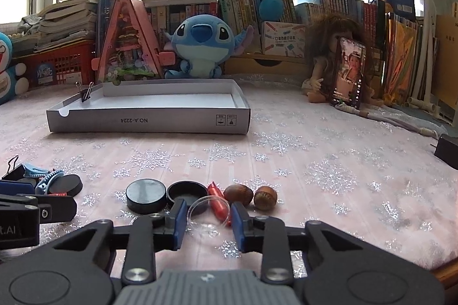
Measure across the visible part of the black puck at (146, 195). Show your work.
Actual size ≈ 3.2 cm
Edge pixels: (126, 197), (166, 195)
Size in the image = √((166 − 126)² + (197 − 195)²) = 40 px
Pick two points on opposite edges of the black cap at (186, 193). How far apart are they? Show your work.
Actual size ≈ 2.8 cm
Edge pixels: (167, 189), (201, 197)
Size in the image = √((201 − 167)² + (197 − 189)²) = 35 px
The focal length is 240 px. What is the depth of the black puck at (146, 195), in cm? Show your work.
Depth = focal length × actual size ÷ size in the image = 240 × 3.2 ÷ 40 = 19.2 cm
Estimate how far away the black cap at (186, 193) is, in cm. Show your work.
Depth = focal length × actual size ÷ size in the image = 240 × 2.8 ÷ 35 = 19.2 cm
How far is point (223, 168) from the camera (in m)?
0.244
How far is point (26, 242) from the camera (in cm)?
8.9
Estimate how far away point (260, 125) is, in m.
0.352
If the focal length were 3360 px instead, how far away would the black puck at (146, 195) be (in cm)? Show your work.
Depth = focal length × actual size ÷ size in the image = 3360 × 3.2 ÷ 40 = 268.8 cm
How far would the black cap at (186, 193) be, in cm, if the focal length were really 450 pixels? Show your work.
Depth = focal length × actual size ÷ size in the image = 450 × 2.8 ÷ 35 = 36.0 cm
